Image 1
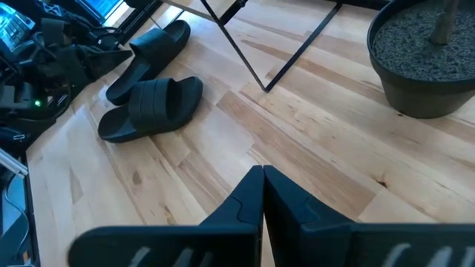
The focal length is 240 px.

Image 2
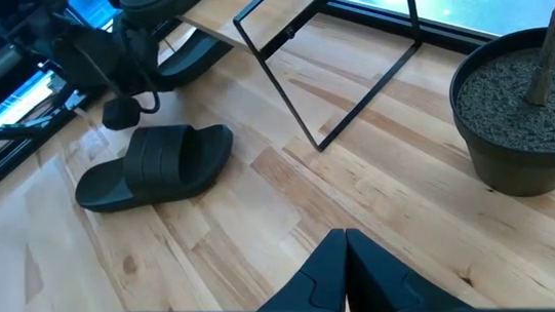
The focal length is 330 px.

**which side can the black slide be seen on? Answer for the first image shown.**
Left

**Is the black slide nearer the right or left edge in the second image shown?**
Left

